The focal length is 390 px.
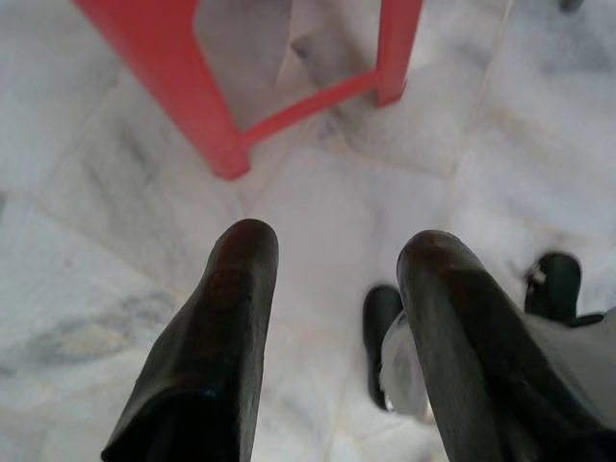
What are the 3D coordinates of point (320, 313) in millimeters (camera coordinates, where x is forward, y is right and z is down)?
(645, 15, 134)

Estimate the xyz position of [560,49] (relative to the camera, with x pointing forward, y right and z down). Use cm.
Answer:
(65.0, 42.0, -30.8)

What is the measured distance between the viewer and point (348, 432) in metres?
0.642

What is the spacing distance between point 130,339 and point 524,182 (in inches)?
28.01

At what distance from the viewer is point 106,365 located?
0.662m

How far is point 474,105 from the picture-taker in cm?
65.0

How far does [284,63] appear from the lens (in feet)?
2.160

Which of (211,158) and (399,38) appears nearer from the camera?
(399,38)

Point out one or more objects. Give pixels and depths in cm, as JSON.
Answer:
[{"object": "red stool", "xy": [193, 97], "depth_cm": 37.2}]

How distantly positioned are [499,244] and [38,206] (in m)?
0.783

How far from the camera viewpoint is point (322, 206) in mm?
650

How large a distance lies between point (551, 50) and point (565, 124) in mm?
128

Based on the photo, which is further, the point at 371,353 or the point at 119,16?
the point at 371,353

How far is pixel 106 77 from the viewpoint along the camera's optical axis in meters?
0.669

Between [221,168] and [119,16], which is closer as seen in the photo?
[119,16]

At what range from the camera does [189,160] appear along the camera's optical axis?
65.7 centimetres

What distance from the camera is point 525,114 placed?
2.127 feet

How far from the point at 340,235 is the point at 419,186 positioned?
6.08 inches
